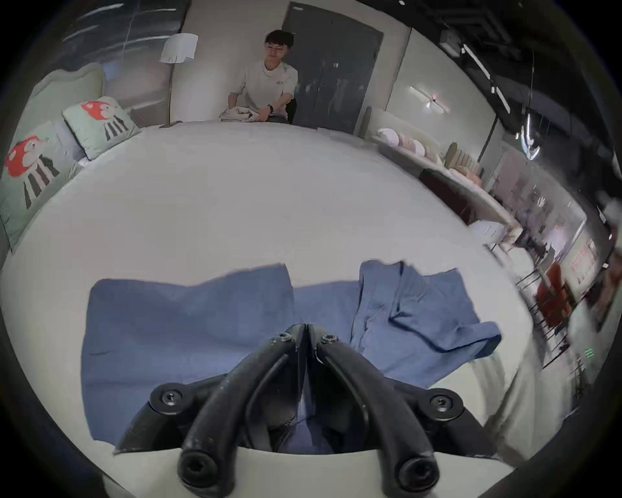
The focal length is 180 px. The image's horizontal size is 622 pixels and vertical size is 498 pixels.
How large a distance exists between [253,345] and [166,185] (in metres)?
0.33

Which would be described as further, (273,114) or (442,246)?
(273,114)

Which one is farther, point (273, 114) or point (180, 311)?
point (273, 114)

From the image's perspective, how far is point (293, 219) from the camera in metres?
0.26

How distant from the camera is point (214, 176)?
0.31 m

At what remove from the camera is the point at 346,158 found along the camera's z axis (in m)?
0.62

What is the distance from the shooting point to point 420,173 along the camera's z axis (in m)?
1.57

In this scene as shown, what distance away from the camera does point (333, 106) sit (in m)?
2.20

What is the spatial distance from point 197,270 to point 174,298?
3.8 cm

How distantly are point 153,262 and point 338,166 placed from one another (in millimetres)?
515

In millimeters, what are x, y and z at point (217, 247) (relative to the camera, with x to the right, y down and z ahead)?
(-107, -1, 193)

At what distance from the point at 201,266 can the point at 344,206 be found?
0.26 meters

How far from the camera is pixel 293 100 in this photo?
134.9 centimetres

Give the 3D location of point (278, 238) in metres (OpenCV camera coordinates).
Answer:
(-0.042, -0.013, 0.228)

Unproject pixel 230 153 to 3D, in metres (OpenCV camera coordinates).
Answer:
(-0.218, -0.254, 0.421)

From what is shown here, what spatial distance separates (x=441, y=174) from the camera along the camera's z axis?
142.1cm

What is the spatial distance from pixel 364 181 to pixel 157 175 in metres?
0.52

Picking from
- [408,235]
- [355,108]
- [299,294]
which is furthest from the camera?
[355,108]

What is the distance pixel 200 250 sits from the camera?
18.3cm

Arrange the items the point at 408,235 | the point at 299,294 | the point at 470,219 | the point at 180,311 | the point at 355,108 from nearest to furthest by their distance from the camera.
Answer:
the point at 180,311, the point at 299,294, the point at 408,235, the point at 470,219, the point at 355,108

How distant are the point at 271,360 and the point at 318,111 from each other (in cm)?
297.0

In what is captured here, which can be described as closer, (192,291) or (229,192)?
(192,291)

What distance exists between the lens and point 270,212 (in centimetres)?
26.5
